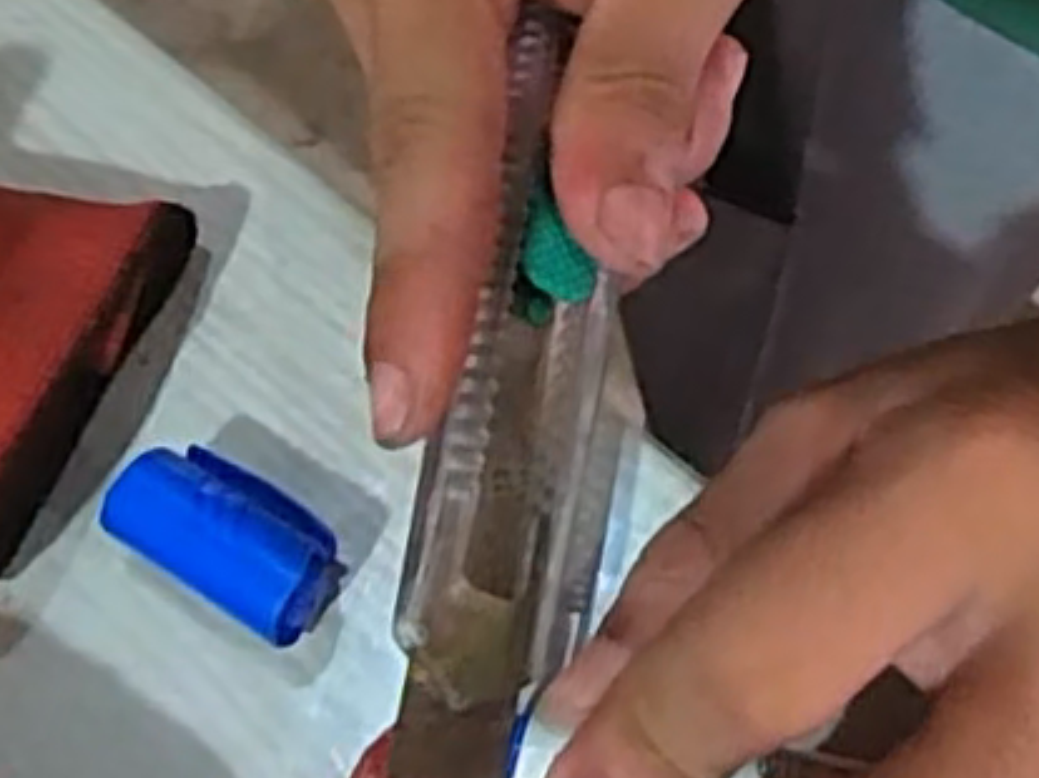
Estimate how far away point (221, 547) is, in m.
0.218
